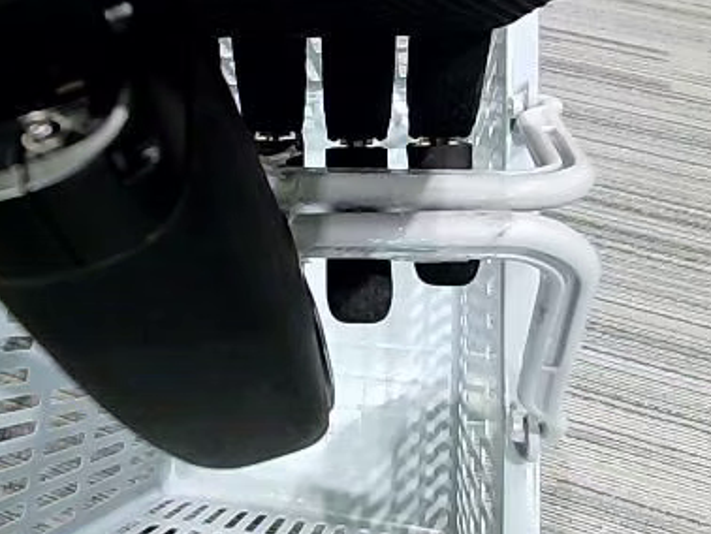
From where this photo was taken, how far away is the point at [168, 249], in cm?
5.9 cm.
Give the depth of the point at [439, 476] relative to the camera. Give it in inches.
16.6 in.
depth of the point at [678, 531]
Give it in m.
0.617 m.
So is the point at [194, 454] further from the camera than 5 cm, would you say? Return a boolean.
True
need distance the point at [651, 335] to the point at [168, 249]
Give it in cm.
74.6 cm.
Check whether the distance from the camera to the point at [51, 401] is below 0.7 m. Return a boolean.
True
